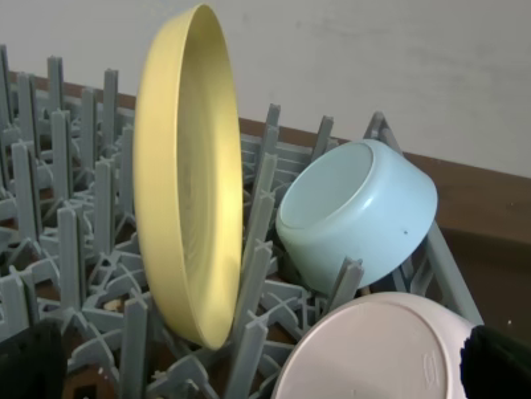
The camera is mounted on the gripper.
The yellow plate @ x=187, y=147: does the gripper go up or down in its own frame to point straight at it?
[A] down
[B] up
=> [A]
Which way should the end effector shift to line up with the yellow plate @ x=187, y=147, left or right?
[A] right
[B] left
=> [B]
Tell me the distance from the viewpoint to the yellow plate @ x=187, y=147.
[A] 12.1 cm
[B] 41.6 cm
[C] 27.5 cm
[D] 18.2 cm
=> [C]
